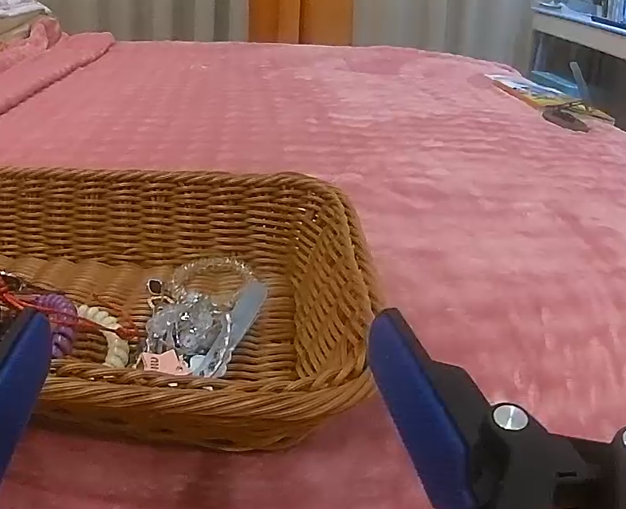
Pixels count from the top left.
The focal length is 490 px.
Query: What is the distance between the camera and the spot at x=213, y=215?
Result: Roughly 11.9 inches from the viewpoint.
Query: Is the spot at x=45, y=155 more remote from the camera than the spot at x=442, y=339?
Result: yes
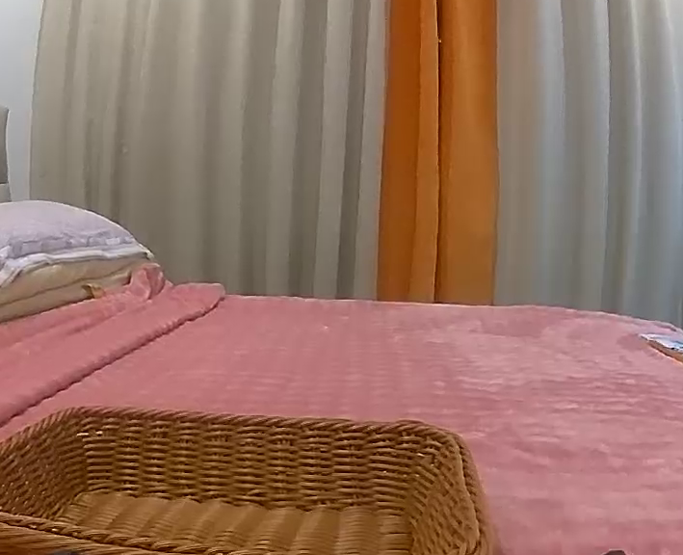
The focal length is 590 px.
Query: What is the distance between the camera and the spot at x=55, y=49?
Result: Roughly 82.8 inches from the viewpoint.
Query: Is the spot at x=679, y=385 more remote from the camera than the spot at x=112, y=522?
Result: yes
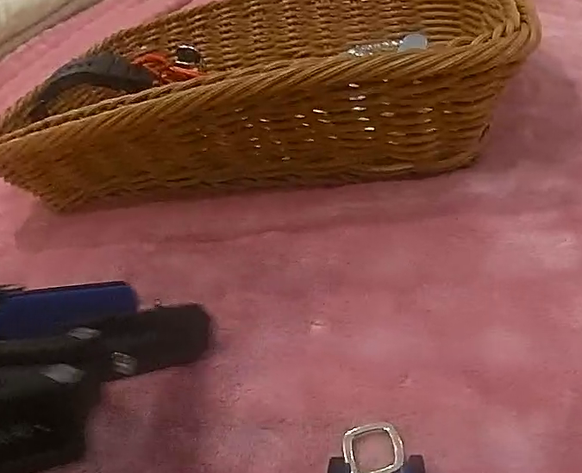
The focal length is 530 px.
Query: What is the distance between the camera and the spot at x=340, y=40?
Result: Roughly 12.7 inches from the viewpoint.
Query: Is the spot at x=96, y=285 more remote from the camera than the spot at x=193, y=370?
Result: yes
